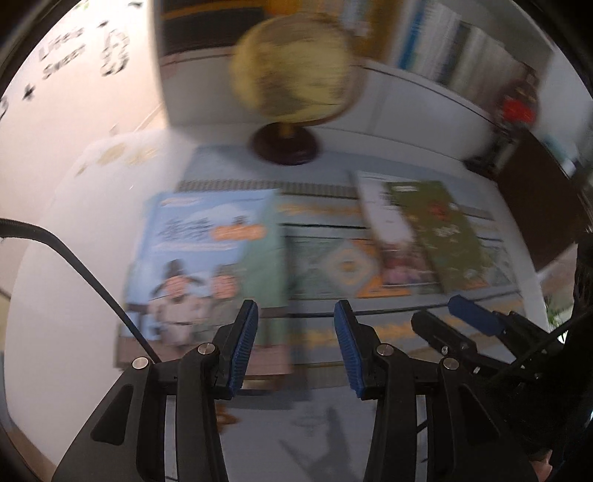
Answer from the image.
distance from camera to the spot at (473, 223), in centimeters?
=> 38.1 centimeters
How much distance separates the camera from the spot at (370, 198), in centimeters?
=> 36.4 centimeters
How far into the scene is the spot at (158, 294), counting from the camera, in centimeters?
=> 19.1 centimeters
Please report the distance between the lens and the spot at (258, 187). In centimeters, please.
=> 35.3 centimeters
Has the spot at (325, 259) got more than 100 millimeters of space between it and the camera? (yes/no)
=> yes
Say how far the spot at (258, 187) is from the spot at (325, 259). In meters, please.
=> 0.159 meters
